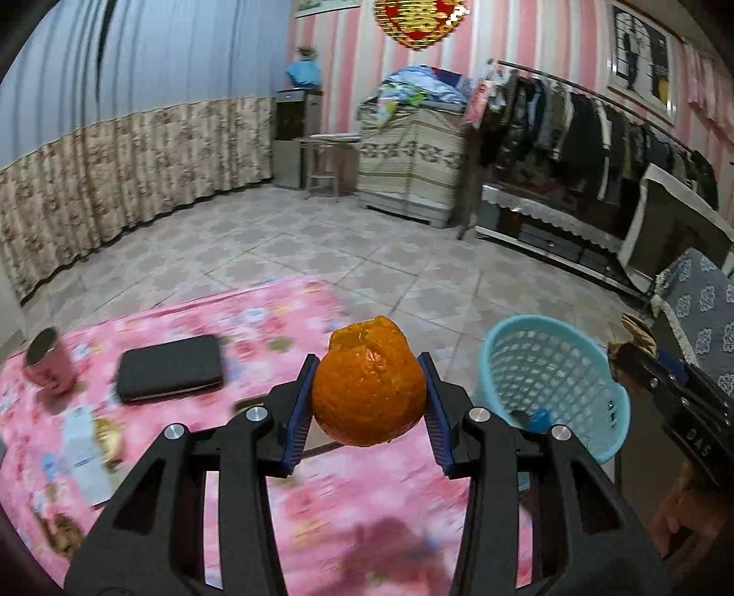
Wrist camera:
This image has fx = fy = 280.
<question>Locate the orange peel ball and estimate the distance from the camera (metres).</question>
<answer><367, 388>, 0.087 metres</answer>
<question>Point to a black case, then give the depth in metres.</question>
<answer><169, 366>, 0.261 metres</answer>
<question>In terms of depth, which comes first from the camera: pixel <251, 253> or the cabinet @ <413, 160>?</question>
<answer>pixel <251, 253></answer>
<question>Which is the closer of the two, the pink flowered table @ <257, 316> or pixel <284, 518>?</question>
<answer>pixel <284, 518></answer>
